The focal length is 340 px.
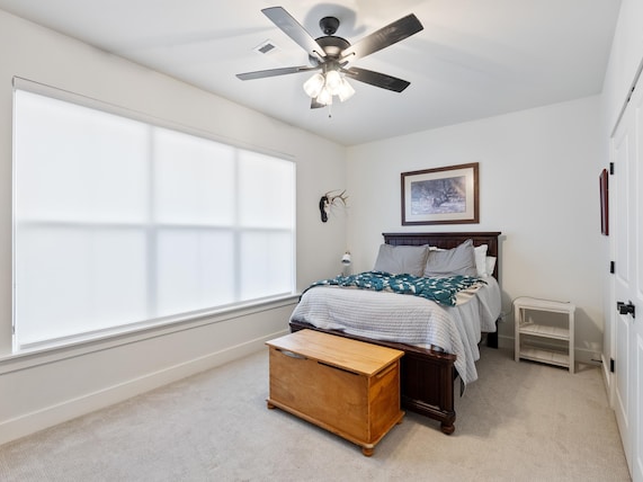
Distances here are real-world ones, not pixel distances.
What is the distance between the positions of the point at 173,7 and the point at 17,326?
218 cm

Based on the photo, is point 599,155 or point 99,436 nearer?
point 99,436

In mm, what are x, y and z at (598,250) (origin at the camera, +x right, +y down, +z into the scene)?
(2660, 91, 3274)

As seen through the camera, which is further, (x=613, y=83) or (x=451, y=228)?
(x=451, y=228)

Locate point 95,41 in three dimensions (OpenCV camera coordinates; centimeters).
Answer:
(-157, -138, 232)

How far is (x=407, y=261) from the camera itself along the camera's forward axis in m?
3.77

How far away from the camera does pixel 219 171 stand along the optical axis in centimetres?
329

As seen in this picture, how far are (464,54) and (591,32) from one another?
77cm

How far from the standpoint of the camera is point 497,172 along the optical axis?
384 cm

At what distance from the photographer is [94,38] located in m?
2.29

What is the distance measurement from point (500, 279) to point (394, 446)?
8.28ft

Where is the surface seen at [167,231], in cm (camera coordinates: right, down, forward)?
(-133, -8, 290)

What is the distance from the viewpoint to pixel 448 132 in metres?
4.13

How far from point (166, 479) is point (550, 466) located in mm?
1988

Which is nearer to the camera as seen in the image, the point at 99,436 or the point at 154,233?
the point at 99,436

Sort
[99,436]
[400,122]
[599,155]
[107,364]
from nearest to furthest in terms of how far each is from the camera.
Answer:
[99,436]
[107,364]
[599,155]
[400,122]

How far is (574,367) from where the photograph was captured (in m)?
3.12

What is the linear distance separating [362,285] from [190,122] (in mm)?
2098

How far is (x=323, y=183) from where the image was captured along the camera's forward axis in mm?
4567

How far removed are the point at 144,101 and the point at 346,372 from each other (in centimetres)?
255

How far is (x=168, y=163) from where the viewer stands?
289cm

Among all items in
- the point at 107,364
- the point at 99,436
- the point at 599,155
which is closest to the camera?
the point at 99,436

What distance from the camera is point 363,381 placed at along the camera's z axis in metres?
1.90
